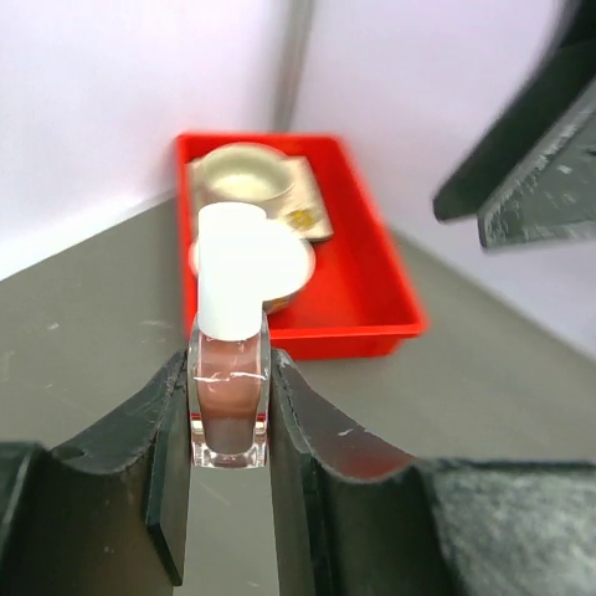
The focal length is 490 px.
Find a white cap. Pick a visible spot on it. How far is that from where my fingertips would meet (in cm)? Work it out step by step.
Where the fingertips would meet: pixel (230, 361), depth ≈ 14.9 cm
White cap: pixel (230, 232), depth ≈ 10.8 cm
Forward = object depth - fingertip depth = 10.8 - 14.9 = -4.1 cm
Right of the fingertips ≈ 0.0 cm
Down from the fingertips ≈ -3.4 cm
Total distance = √(forward² + right² + down²) = √((-4.1)² + 0.0² + (-3.4)²) = 5.3 cm
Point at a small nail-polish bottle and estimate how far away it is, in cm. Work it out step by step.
Pixel: (230, 342)
Edge pixels: (229, 203), (229, 467)
Span in the image = 467 - 203 = 264 px
True span ≈ 6.7 cm
Distance from the camera = focal length × true span / span in the image = 490 × 6.7 / 264 = 12.4 cm
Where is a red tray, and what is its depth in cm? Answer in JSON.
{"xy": [358, 309], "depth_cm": 69.7}
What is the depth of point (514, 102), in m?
0.195
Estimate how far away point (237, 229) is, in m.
0.108
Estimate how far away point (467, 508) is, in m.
0.031
